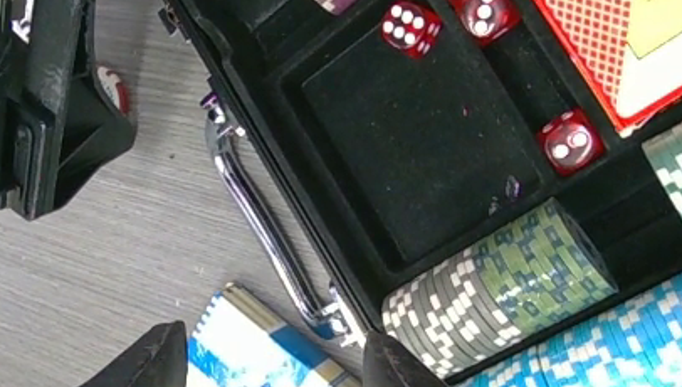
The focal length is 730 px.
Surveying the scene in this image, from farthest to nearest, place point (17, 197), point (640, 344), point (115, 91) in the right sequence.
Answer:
point (115, 91)
point (17, 197)
point (640, 344)

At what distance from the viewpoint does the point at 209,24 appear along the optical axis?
0.306 meters

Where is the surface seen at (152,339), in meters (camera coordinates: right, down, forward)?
(-0.035, 0.027, 0.130)

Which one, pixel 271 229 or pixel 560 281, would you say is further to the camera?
pixel 271 229

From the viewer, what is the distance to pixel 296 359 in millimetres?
320

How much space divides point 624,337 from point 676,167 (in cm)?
5.8

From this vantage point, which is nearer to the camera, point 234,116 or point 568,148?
point 568,148

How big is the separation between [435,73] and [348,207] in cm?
6.5

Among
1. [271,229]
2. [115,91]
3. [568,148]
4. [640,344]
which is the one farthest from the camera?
[115,91]

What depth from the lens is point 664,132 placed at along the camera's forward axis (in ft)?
0.841

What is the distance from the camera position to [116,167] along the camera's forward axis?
377 millimetres

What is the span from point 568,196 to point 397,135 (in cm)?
7.5

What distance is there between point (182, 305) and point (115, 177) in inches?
3.02

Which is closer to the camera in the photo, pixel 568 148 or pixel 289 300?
pixel 568 148

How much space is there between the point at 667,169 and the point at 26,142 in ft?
0.764

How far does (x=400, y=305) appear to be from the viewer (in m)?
0.278

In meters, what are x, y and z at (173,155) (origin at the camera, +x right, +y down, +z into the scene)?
(-0.085, -0.018, 0.363)

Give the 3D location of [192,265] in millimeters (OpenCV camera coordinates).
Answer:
(-76, 36, 362)

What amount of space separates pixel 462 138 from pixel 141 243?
176 mm

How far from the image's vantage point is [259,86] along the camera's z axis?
30.8 centimetres

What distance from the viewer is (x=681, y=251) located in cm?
26.4

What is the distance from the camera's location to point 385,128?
313mm

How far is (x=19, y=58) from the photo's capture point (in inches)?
10.69
